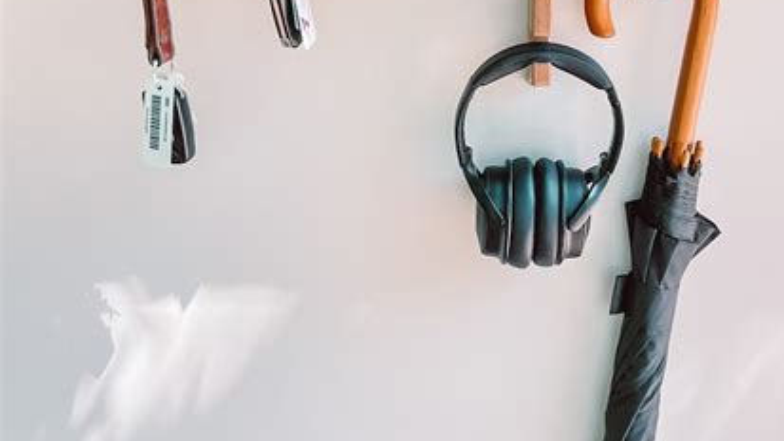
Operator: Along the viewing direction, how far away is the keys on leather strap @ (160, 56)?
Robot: 105 centimetres
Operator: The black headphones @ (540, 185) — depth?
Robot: 108 centimetres
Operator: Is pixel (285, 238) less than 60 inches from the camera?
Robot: yes
